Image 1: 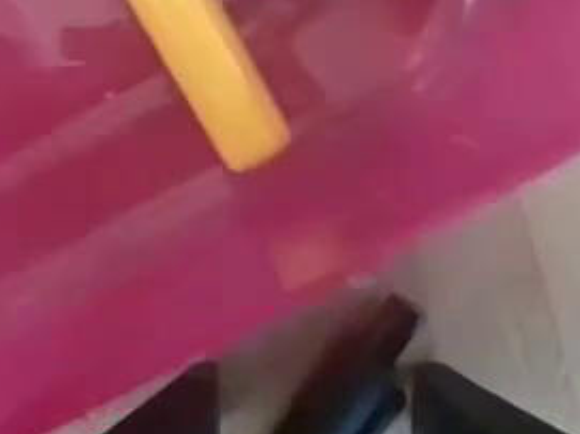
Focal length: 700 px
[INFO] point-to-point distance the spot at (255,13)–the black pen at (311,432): 60 millimetres
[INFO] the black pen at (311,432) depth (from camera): 102 millimetres
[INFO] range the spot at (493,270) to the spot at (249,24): 48 millimetres
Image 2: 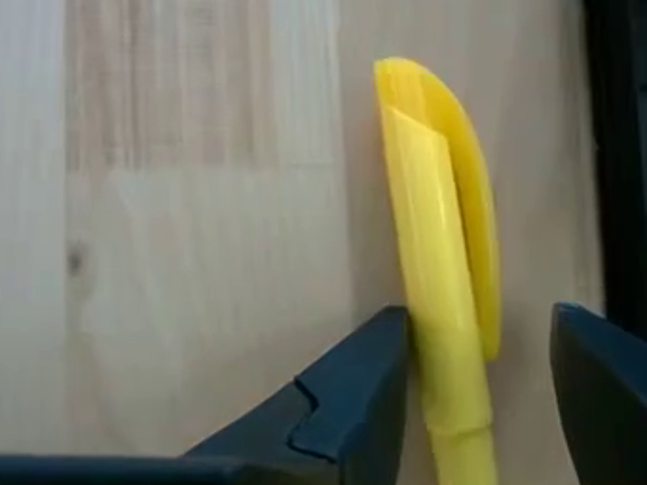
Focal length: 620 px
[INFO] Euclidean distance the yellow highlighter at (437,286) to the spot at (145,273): 46 millimetres
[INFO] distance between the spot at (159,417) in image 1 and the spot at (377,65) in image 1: 55 millimetres
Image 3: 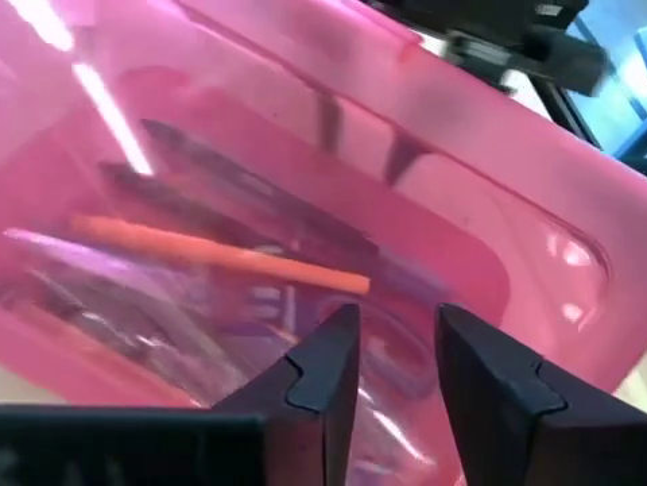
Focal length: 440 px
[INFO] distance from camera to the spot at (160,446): 36 millimetres
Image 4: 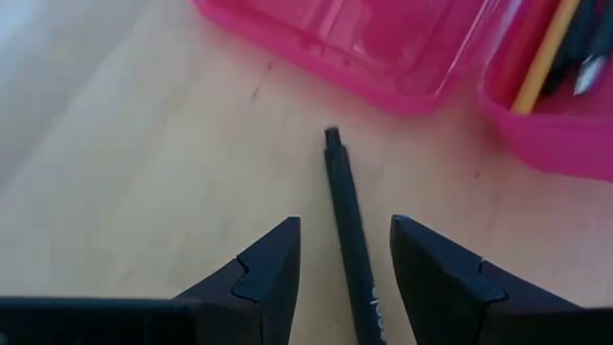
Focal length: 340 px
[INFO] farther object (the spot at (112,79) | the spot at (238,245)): the spot at (112,79)
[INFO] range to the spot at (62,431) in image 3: 36 millimetres
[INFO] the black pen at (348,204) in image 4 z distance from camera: 133 millimetres
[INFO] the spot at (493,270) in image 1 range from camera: 100 millimetres
